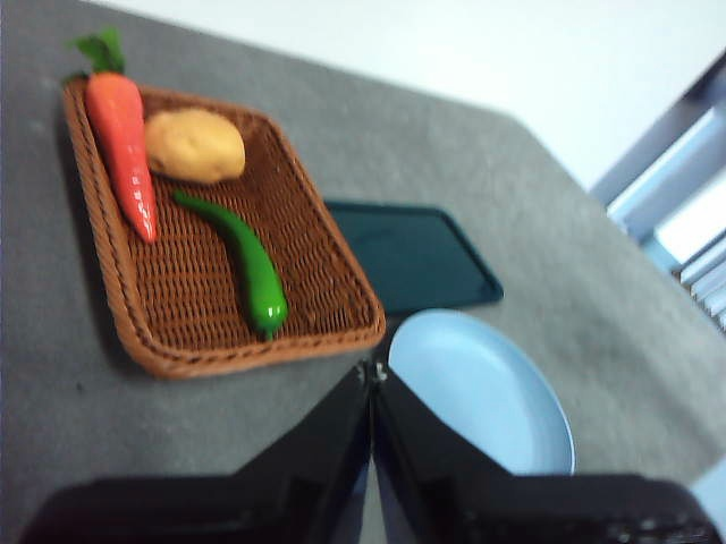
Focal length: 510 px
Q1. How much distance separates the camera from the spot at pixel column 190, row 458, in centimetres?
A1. approximately 32.9 cm

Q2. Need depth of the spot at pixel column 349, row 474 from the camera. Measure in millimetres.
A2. approximately 97 mm

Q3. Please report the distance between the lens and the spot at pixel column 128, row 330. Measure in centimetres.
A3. approximately 29.5 cm

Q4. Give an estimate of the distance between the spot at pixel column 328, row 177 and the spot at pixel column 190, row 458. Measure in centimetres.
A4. approximately 38.6 cm

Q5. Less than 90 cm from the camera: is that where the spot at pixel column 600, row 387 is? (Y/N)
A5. Y

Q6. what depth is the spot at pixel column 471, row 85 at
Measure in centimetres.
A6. approximately 105.1 cm

